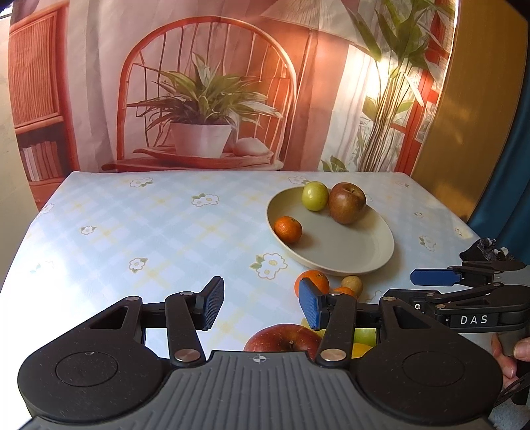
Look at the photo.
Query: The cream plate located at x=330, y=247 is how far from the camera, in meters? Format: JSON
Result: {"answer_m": 0.337}
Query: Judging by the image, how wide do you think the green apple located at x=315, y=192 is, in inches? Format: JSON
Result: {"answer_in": 1.6}
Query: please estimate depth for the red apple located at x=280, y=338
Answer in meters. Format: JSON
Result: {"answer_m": 0.170}
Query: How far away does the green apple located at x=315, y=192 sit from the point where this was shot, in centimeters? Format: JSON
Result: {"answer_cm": 37.9}
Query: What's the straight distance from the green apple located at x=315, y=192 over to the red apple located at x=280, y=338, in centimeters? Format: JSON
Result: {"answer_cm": 25.8}
